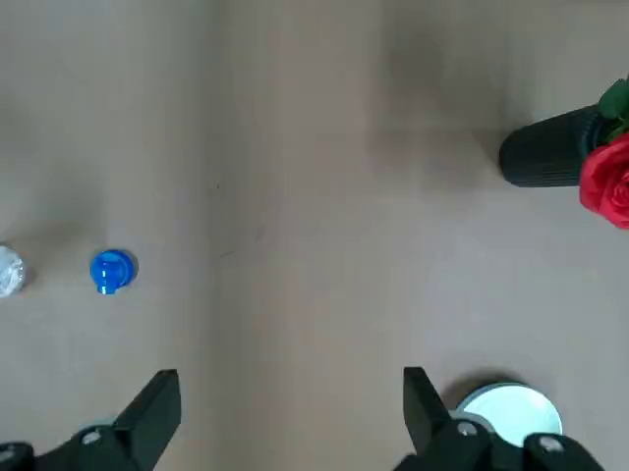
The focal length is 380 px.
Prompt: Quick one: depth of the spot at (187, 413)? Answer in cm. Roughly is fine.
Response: 64 cm

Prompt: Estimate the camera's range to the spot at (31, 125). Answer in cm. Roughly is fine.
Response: 59 cm

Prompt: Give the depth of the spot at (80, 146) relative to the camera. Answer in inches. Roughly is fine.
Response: 23 in

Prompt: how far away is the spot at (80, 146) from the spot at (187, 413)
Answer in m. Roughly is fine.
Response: 0.47 m

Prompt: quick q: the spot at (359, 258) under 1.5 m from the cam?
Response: Yep

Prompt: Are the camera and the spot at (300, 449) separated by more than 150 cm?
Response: Nope

